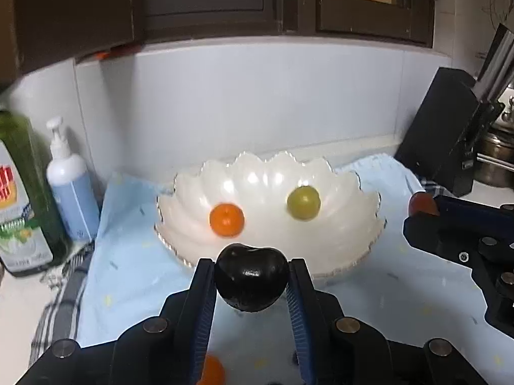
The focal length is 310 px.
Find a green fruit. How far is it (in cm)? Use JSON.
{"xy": [303, 204], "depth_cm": 42.7}
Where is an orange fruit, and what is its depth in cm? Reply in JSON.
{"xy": [226, 220], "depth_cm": 40.1}
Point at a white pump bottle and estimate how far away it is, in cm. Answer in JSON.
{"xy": [71, 189], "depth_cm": 35.7}
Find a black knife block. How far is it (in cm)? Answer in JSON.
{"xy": [451, 133], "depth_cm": 45.7}
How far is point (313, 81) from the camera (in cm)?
49.6
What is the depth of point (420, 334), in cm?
26.5
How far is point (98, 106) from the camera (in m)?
0.390
